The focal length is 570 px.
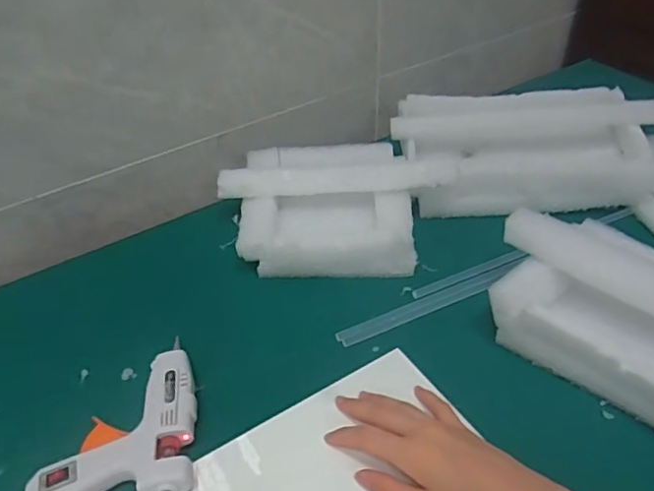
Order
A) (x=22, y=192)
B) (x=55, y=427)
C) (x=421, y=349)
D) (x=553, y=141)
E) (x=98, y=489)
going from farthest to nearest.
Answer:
(x=553, y=141), (x=22, y=192), (x=421, y=349), (x=55, y=427), (x=98, y=489)

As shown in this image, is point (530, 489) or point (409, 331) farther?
point (409, 331)

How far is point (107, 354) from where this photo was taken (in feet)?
1.606

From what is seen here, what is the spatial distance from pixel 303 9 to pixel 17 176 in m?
0.358

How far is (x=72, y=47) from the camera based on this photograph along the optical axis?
0.543 meters

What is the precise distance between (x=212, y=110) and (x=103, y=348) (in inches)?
11.69

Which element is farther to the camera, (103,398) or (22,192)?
(22,192)

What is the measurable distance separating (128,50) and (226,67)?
0.108 m

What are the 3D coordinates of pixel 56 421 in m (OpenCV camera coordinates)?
(-0.213, 0.139, 0.449)

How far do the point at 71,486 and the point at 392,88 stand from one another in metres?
0.619

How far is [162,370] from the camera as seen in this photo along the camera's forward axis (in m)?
0.445

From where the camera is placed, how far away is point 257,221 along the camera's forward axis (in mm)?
559

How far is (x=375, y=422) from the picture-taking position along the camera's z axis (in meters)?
0.398

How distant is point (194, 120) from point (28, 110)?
169mm

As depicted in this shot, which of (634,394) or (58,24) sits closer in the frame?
(634,394)

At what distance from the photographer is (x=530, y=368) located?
471mm

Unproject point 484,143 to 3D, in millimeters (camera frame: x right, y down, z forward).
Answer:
(186, -121, 679)

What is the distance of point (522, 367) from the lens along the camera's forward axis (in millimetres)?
474

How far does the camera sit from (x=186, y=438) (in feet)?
1.344

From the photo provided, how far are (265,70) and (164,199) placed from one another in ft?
0.629

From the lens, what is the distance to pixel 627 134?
0.626 m

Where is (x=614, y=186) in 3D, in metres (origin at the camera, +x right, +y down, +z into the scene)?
(0.307, -0.063, 0.616)

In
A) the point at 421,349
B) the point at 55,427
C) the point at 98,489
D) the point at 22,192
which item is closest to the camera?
the point at 98,489
